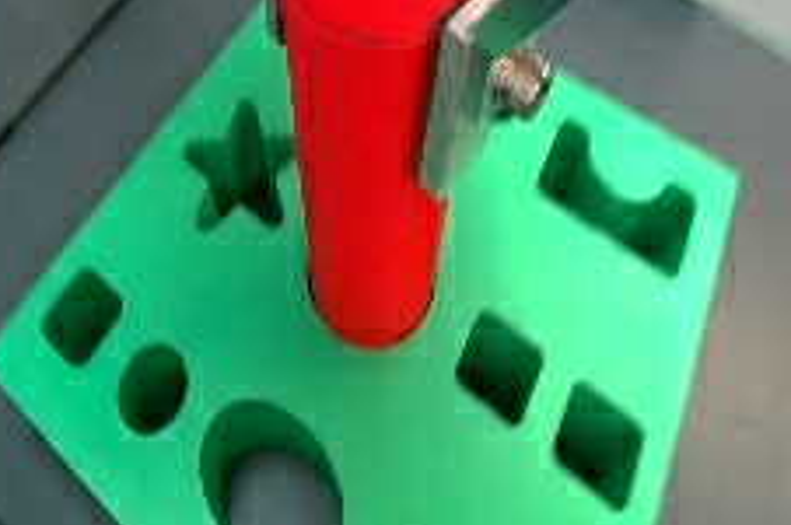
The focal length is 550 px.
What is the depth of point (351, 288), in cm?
18.4
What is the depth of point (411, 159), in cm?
14.5
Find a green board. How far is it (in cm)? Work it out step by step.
Pixel: (516, 453)
Edge pixels: (50, 272), (675, 424)
Span in pixels = sqrt((675 - 50)^2 + (424 - 272)^2) = 643 px
Physical span ≈ 24.6 cm
Depth = focal length * physical span / span in pixels = 550 * 24.6 / 643 = 21.0 cm
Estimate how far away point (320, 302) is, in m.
0.207
